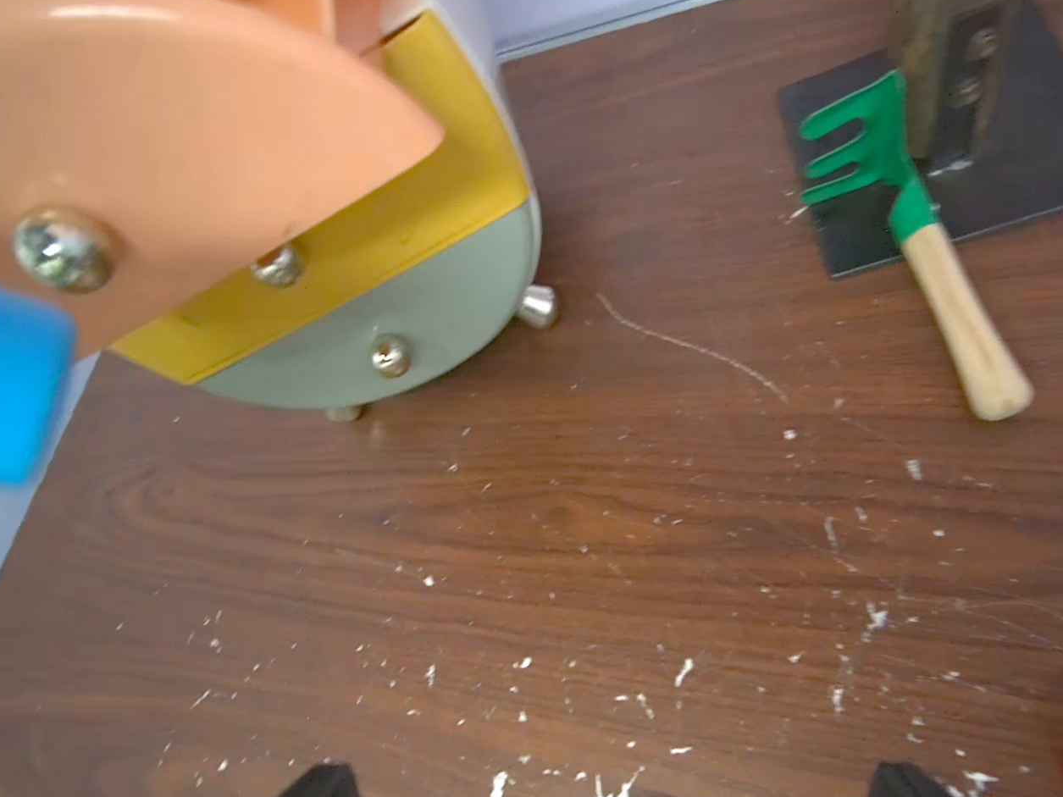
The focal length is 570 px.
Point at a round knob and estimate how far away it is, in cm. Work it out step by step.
Pixel: (63, 244)
Endpoints: (50, 287), (77, 213)
Apparent size = √((77 - 50)² + (287 - 213)²) = 79 px
Physical size ≈ 2.2 cm
Depth = focal length · physical size / apparent size = 570 · 2.2 / 79 = 15.9 cm
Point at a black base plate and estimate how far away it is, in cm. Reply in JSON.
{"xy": [1050, 163], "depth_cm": 29.2}
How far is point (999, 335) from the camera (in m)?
0.275
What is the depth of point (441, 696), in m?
0.311
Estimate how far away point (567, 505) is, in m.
0.326
